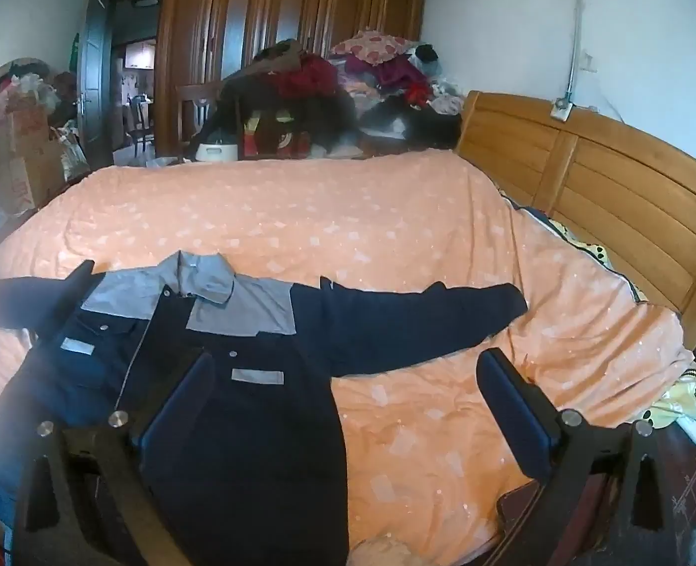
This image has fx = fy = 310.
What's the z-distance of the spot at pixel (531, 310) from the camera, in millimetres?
Approximately 552 mm.

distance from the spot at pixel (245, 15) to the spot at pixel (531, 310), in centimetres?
Approximately 230.0 cm.

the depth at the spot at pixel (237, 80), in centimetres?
Approximately 134.5 cm.

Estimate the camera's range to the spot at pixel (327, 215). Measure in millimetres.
Approximately 870 mm.

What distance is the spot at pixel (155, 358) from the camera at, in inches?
Approximately 15.6 in.

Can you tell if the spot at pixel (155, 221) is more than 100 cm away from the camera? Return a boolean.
False

